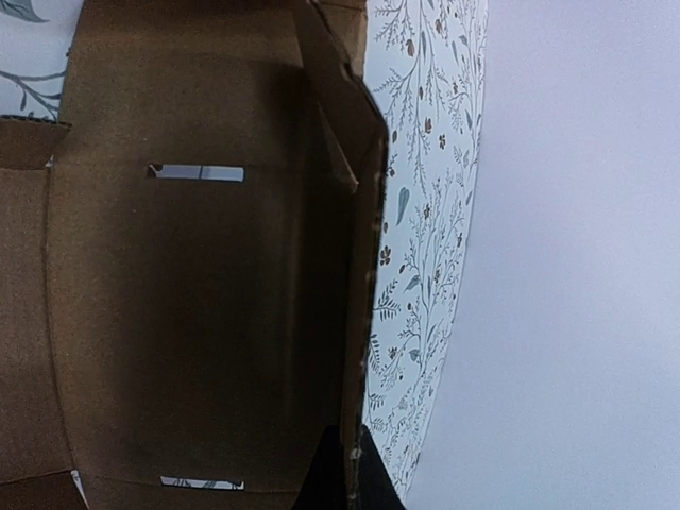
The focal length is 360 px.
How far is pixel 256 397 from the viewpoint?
0.135 metres

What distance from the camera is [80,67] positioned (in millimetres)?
87

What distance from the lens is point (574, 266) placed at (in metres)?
0.396

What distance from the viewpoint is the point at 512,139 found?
42.9 cm

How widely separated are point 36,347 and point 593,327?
1.719 ft

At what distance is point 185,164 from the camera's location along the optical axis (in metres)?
0.114

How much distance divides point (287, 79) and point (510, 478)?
597 millimetres

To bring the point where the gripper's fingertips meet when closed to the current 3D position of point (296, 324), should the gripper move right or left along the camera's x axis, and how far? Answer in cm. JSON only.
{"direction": "left", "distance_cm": 1.8}

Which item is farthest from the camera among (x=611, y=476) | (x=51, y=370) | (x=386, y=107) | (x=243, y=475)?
(x=611, y=476)

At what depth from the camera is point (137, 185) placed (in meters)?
0.107

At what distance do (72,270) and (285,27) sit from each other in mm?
115

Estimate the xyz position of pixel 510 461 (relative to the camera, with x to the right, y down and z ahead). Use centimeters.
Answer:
(25.7, 31.8, 44.8)

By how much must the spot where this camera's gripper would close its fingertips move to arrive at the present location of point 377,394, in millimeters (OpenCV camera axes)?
(33, 83, 236)

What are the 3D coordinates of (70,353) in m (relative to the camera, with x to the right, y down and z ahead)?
(-0.096, 0.035, 0.100)

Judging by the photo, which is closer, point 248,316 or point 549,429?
point 248,316

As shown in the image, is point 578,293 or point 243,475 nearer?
point 243,475

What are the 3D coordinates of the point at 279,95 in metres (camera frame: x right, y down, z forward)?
(-0.023, -0.058, 0.124)

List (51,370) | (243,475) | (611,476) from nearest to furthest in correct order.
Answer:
1. (51,370)
2. (243,475)
3. (611,476)

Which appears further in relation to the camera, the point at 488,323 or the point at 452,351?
the point at 452,351

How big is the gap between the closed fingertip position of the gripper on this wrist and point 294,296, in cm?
5.8

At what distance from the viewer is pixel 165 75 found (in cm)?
10.4

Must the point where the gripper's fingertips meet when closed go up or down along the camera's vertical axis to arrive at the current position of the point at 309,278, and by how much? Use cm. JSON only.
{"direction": "up", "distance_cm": 4.3}

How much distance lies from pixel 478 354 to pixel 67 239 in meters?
0.497

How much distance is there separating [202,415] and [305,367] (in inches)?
1.83

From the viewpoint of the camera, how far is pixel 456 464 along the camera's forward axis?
498 mm

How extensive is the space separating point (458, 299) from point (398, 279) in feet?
0.699

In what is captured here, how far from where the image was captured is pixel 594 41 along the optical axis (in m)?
0.343
